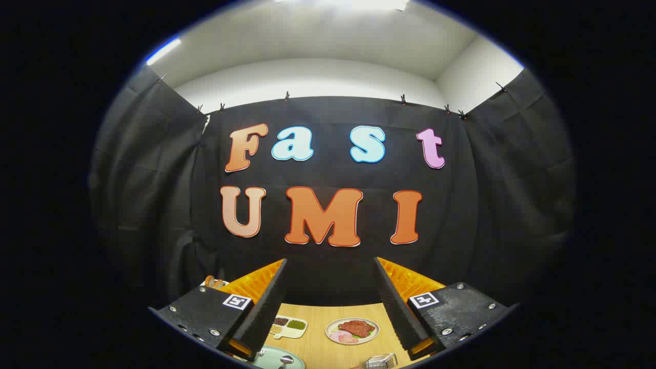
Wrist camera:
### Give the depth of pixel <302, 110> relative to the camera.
35.1 inches.

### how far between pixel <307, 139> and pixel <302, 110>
10.0 inches.

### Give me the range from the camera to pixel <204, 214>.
30.6 inches.

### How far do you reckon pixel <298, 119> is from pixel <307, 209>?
23.3 inches.

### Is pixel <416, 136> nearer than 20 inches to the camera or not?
No.

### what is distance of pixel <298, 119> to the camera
34.6 inches.

